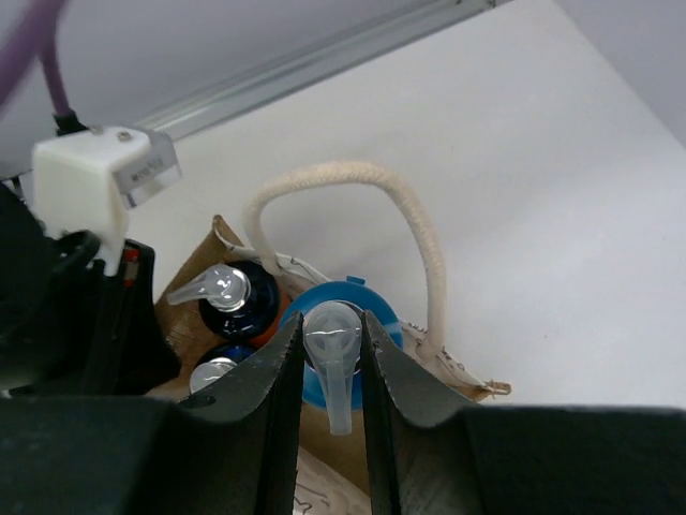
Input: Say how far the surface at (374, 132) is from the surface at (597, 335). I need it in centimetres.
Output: Approx. 30.9 centimetres.
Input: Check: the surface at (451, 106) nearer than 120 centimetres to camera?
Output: Yes.
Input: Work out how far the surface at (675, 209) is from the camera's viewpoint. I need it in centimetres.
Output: Approx. 43.5 centimetres.
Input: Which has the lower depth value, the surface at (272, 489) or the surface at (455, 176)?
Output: The surface at (272, 489).
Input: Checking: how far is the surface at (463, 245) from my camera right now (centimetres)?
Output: Approx. 42.9 centimetres.
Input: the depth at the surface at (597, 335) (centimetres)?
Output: Approx. 39.8 centimetres.
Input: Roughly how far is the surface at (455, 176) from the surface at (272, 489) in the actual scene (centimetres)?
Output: Approx. 42.0 centimetres.
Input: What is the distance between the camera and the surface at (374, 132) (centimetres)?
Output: Approx. 47.2 centimetres.
